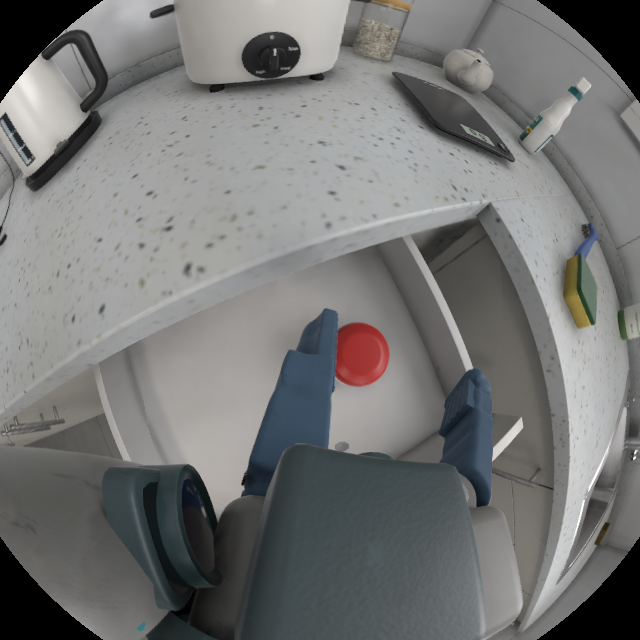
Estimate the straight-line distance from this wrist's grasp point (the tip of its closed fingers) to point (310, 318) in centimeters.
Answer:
12.2

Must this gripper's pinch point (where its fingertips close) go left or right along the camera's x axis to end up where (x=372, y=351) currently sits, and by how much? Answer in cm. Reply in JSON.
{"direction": "right", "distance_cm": 4.0}

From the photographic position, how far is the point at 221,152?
6.15 inches

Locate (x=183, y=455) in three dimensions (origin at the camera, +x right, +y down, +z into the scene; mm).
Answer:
(-166, 165, 216)

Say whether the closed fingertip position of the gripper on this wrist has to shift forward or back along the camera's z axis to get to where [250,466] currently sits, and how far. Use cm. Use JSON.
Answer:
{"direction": "back", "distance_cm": 10.1}

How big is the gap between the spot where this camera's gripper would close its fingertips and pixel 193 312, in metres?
0.105

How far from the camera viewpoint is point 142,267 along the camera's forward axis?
0.128 metres

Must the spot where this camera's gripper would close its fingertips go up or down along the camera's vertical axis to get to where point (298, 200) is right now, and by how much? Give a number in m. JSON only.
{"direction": "up", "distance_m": 0.094}

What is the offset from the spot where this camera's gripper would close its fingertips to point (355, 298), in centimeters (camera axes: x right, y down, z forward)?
(3.6, -3.5, 13.2)

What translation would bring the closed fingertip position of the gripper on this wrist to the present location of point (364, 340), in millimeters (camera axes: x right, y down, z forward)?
(33, 10, 58)

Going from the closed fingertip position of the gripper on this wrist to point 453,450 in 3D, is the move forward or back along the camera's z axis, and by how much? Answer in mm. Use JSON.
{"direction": "back", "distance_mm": 65}

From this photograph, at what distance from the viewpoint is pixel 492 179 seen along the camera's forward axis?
0.201 meters

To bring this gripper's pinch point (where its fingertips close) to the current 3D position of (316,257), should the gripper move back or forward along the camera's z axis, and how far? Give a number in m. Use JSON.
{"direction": "forward", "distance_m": 0.019}

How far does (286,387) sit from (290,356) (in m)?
0.016

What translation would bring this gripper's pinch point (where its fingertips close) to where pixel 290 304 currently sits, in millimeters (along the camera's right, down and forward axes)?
(-42, -27, 121)

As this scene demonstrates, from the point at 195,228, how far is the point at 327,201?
0.096 m

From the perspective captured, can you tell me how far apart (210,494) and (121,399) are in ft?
0.513

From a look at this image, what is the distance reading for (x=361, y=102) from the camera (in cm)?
20.1

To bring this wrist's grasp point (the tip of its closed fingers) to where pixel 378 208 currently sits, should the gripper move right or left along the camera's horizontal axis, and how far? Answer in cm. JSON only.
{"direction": "right", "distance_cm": 3.7}

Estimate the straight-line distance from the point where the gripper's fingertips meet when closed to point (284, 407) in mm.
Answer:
88
